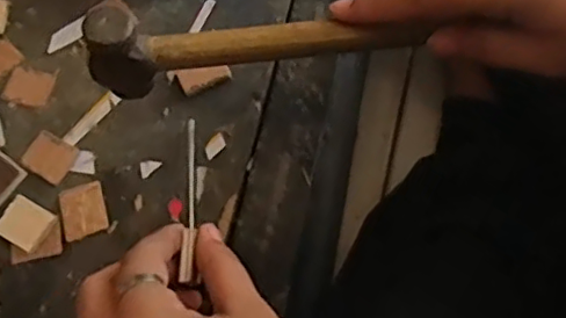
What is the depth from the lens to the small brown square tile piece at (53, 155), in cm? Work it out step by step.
Edges: (28, 147), (71, 170)
Actual size across the view ≈ 2.4 cm
Size in pixels = √((71 - 28)² + (170 - 147)²) = 49 px
Focal length ≈ 650 px
Distance = focal length × actual size / size in pixels = 650 × 2.4 / 49 = 31.8 cm
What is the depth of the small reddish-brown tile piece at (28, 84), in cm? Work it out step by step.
Edges: (6, 81), (51, 94)
Actual size across the view ≈ 2.4 cm
Size in pixels = √((51 - 6)² + (94 - 81)²) = 47 px
Distance = focal length × actual size / size in pixels = 650 × 2.4 / 47 = 33.2 cm
